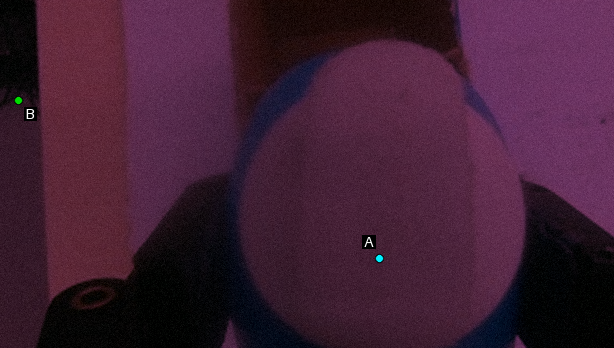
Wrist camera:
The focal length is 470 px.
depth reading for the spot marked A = 6.8 centimeters
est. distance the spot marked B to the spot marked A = 128.9 centimeters
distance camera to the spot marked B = 113.6 centimeters
